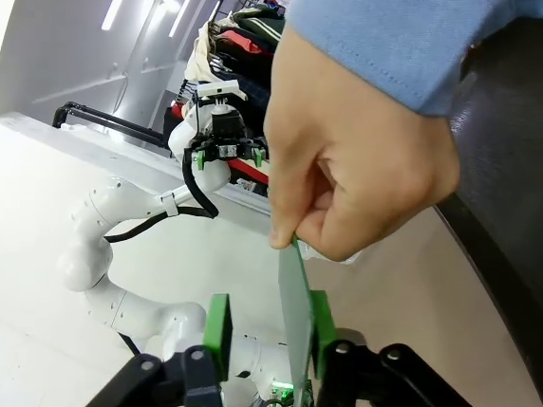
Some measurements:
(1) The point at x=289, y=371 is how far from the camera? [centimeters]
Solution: The camera is 83.5 centimeters from the point at x=289, y=371.
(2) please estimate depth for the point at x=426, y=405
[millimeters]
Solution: I'd estimate 89 millimeters.
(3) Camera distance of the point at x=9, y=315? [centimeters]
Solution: The camera is 219.6 centimeters from the point at x=9, y=315.
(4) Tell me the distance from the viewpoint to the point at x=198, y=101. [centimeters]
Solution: It's 61.7 centimeters away.
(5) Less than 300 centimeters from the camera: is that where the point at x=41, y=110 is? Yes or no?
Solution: yes
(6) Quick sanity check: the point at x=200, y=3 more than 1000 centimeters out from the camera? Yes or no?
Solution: no
